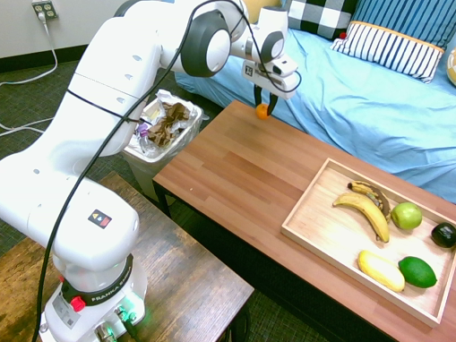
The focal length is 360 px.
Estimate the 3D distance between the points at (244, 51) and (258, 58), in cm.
4.4
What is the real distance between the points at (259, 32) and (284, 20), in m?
0.095
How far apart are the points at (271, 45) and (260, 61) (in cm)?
5.3
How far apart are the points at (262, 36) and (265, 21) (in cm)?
5.6
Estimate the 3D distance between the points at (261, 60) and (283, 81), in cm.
13.6
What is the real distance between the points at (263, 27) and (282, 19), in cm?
6.6
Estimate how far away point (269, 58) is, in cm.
95.7
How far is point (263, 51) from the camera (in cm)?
94.0
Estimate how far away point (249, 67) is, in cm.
116.3
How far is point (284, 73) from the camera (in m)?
1.041
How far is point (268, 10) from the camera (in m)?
0.983
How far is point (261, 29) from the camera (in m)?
0.960
